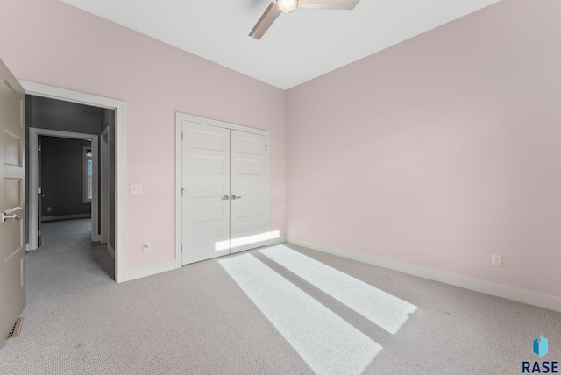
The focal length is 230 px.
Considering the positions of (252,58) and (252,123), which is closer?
(252,58)

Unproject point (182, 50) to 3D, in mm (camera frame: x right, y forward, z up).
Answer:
(-1376, 3246, 1931)

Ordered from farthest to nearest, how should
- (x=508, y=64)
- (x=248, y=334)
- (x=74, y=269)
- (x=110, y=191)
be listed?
(x=110, y=191)
(x=74, y=269)
(x=508, y=64)
(x=248, y=334)

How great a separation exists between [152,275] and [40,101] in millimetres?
3993

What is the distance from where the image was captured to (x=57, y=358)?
155 cm

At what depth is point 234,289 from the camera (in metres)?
2.59

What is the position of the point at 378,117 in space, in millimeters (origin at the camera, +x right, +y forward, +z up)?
(1400, 3305, 998)

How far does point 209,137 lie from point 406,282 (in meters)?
3.32

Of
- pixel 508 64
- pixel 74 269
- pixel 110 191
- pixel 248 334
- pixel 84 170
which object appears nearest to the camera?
pixel 248 334

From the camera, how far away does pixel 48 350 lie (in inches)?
63.8

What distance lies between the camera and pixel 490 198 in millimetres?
2467

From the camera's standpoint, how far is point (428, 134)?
9.38ft

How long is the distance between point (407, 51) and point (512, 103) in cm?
135

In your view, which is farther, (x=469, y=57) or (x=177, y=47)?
(x=177, y=47)

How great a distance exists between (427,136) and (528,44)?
3.74 ft

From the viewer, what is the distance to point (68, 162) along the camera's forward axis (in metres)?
7.59

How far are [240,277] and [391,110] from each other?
3002 mm

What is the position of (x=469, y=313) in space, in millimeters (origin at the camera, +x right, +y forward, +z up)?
(1728, 2109, -1150)

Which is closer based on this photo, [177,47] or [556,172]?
[556,172]

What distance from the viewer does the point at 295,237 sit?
4500 millimetres

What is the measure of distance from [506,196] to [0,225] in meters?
4.37

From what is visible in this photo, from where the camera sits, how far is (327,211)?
3967 mm

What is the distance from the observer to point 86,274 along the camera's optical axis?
2.97 metres
